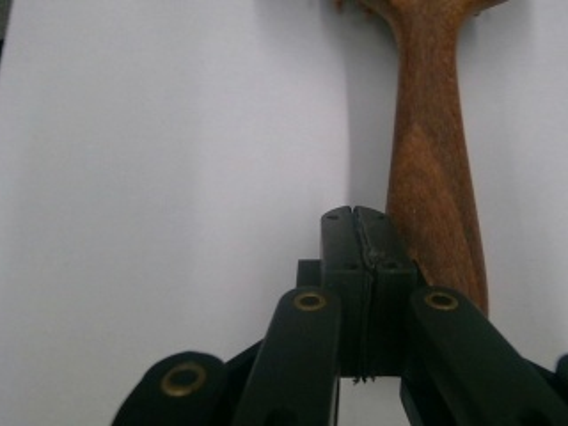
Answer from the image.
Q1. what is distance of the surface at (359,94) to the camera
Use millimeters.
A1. Somewhere near 138 millimeters.

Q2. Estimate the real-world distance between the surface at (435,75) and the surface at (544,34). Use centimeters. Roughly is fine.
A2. Straight line: 7 centimeters.

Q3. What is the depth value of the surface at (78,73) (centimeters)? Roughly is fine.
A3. The depth is 14 centimeters.

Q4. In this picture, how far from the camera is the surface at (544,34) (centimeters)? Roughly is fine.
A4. The depth is 14 centimeters.

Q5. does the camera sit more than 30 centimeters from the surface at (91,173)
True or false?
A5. false

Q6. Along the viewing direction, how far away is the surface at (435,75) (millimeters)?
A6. The camera is 108 millimeters from the surface at (435,75).

